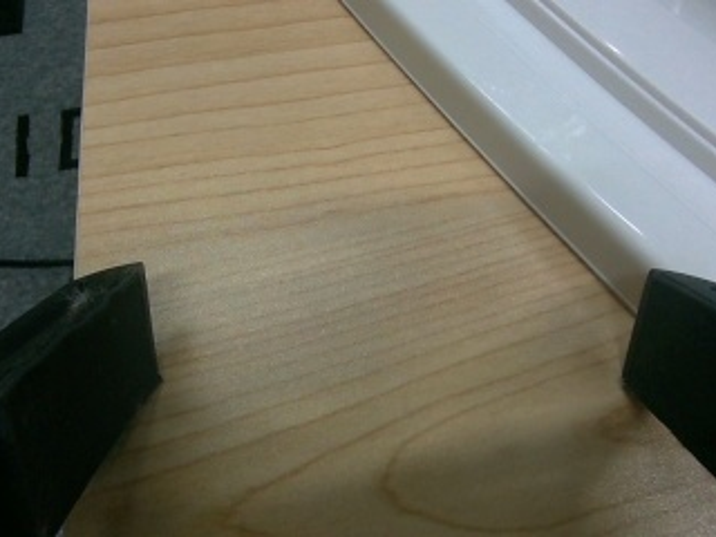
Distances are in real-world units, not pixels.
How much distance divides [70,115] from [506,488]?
3.632 feet

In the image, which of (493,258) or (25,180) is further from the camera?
(25,180)

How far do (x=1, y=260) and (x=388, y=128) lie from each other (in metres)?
0.941

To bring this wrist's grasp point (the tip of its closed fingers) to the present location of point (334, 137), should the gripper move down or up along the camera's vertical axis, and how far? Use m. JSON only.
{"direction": "up", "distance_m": 0.041}

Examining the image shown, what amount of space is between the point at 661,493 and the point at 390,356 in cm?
5.6

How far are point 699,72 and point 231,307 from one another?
0.141 meters

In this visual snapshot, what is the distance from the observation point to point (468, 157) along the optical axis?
123 millimetres

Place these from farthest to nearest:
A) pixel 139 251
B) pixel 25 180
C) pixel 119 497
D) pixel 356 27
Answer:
1. pixel 25 180
2. pixel 356 27
3. pixel 139 251
4. pixel 119 497

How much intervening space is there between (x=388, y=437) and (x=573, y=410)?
0.038m

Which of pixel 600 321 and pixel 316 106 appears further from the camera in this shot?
pixel 316 106

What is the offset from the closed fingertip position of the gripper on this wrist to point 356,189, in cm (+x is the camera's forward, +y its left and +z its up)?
(0.4, 0.7, 2.7)

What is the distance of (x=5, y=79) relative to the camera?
0.989 metres

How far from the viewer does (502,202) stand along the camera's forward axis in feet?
0.386

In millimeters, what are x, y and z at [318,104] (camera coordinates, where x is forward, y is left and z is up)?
(128, 10, 44)

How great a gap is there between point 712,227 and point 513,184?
0.043 metres

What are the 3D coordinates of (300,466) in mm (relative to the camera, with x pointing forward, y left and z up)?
(92, 11, -37)

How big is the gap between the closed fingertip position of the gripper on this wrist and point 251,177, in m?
0.044

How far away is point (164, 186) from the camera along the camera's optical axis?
0.380 feet

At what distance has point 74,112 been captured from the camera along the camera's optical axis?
955 mm

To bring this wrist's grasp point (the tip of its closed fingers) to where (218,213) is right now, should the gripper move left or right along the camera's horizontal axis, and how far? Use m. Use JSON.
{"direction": "left", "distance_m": 0.039}

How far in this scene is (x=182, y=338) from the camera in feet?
0.331

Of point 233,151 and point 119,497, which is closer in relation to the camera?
point 119,497

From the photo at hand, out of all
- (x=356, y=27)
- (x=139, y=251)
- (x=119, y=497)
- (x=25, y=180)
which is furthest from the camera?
(x=25, y=180)

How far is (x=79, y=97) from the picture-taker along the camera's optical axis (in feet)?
3.185

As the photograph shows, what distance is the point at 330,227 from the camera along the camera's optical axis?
0.113 metres

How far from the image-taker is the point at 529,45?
127mm

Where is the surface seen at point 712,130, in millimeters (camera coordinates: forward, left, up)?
(127, -92, 36)
